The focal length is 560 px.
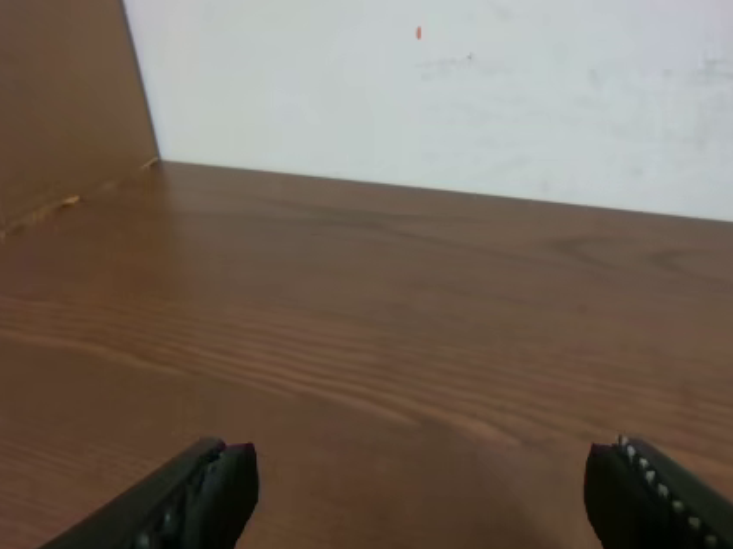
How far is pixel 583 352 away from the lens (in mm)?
380

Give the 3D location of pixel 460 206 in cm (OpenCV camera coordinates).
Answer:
(10.1, -7.2, 59.5)

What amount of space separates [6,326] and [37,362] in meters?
0.064

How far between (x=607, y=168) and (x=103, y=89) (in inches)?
22.08

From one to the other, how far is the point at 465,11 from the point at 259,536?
1.591 ft

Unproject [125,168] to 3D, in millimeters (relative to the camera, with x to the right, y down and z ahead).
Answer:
(-288, -128, 709)

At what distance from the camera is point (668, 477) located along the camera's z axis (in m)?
0.075

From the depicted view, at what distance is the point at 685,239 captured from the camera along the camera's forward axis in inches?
20.02

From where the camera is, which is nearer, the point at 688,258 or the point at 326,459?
the point at 326,459

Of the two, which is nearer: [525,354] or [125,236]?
[525,354]

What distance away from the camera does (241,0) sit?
2.022 feet

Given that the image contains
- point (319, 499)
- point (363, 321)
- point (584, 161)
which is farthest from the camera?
point (584, 161)

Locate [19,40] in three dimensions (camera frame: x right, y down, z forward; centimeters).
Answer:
(-32.6, -22.2, 56.4)

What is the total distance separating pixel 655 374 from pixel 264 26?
0.523m

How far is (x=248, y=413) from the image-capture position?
0.354m

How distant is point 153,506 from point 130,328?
1.301ft

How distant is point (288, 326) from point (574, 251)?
26.5cm

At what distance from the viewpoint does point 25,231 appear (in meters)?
0.595

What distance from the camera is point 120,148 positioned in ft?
2.292

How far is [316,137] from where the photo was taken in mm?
664

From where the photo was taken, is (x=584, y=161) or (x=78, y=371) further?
(x=584, y=161)

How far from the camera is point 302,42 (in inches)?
24.16

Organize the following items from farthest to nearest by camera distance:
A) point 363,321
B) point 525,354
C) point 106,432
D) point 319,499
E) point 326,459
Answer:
point 363,321, point 525,354, point 106,432, point 326,459, point 319,499
